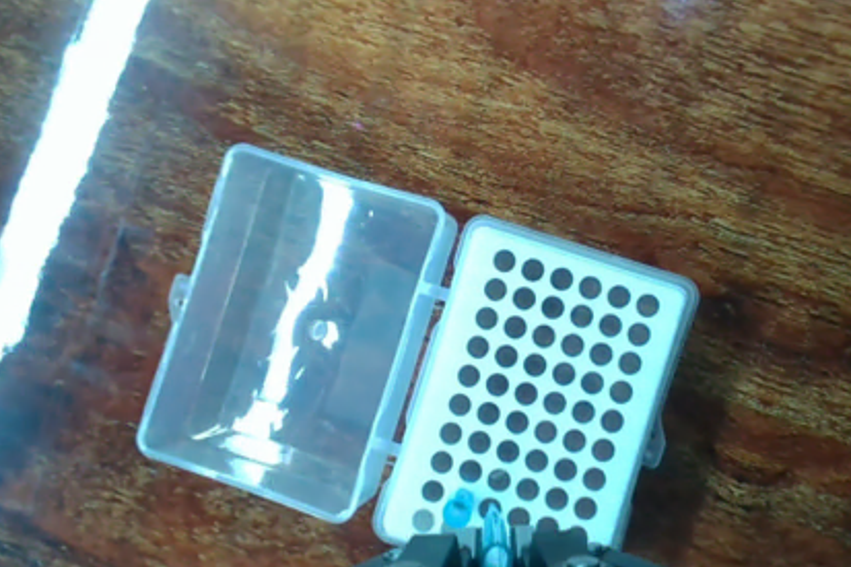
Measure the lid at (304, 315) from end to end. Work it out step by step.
Physical size: about 12.8 cm
Edges: (252, 491), (345, 179)
Size in the image = sqrt((345 - 252)^2 + (491 - 179)^2) = 326 px
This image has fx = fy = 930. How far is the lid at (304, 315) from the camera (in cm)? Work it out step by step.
Depth = focal length * physical size / size in the image = 930 * 12.8 / 326 = 36.5 cm
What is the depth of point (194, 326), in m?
0.36
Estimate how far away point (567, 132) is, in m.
0.38
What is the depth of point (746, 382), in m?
0.38
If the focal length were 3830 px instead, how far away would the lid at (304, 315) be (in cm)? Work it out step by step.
Depth = focal length * physical size / size in the image = 3830 * 12.8 / 326 = 150.4 cm
